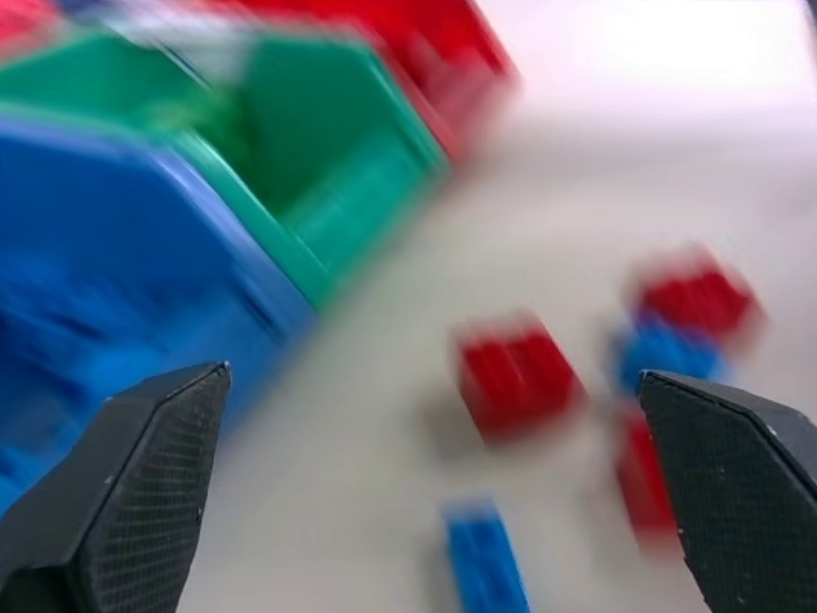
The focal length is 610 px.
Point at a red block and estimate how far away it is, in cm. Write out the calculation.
Pixel: (520, 384)
Opposite edges: (461, 395), (565, 360)
Apparent size = sqrt((565 - 461)^2 + (395 - 360)^2) = 110 px
Real size: about 3.6 cm
Depth = focal length * real size / apparent size = 610 * 3.6 / 110 = 20.0 cm
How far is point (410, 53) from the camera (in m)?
0.358
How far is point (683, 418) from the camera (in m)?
0.088
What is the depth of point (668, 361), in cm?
20.5
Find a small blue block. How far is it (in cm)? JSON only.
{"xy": [657, 345], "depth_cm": 20.7}
